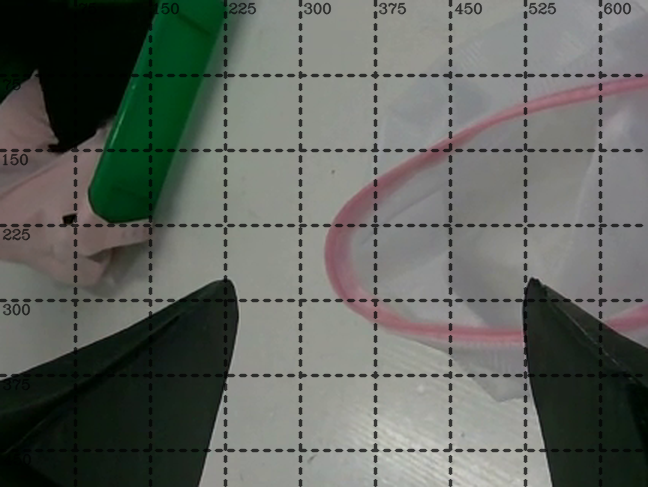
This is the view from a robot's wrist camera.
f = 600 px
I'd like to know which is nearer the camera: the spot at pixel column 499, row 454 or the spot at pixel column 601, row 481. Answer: The spot at pixel column 601, row 481 is closest.
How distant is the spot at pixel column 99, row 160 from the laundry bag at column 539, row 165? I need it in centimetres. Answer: approx 33.1 cm
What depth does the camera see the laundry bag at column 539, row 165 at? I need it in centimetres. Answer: It's 30.7 cm away.
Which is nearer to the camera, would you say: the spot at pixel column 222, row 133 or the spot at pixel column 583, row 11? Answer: The spot at pixel column 583, row 11 is closer.
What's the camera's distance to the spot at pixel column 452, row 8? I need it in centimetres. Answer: About 37.2 cm from the camera.
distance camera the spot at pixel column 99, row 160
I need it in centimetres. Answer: Somewhere near 47.5 cm.
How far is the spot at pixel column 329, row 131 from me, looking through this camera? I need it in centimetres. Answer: Estimated at 41.5 cm.
